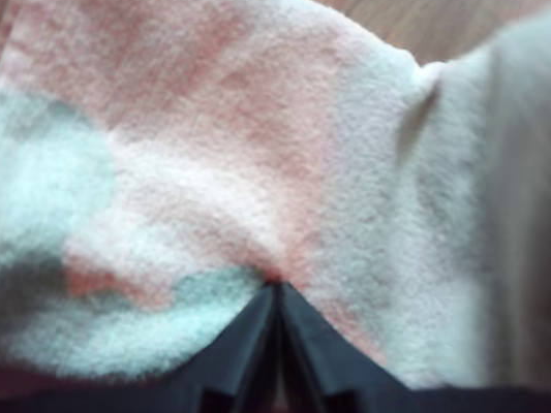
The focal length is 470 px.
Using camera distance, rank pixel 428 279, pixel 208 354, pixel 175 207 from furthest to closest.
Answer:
pixel 428 279
pixel 175 207
pixel 208 354

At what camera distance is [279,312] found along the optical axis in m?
0.116

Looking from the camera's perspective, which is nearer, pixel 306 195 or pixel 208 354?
pixel 208 354

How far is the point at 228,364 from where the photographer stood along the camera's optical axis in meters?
0.088

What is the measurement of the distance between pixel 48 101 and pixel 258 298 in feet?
0.228

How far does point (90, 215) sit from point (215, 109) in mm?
43

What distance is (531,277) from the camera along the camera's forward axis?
0.446 ft

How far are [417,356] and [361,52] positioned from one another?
0.090 metres

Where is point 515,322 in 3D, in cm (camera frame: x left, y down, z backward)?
(-6.8, 3.3, -13.7)

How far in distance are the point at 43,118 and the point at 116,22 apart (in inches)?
1.19

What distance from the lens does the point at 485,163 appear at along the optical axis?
0.484ft

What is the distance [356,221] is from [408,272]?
0.071 feet

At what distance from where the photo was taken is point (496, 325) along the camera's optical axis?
138 millimetres

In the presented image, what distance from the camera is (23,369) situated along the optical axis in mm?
95

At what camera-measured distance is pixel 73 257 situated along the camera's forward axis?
10.0cm

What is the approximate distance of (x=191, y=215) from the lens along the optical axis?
0.116 meters

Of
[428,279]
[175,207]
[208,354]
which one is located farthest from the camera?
[428,279]

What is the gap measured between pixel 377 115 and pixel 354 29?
27mm

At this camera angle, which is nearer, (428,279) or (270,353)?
(270,353)

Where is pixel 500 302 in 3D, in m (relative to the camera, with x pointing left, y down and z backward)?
(-0.065, 0.028, -0.139)

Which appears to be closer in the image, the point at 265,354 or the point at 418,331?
the point at 265,354

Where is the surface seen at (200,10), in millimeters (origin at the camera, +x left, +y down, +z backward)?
(20, -52, -123)

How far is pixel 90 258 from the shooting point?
10.2 cm
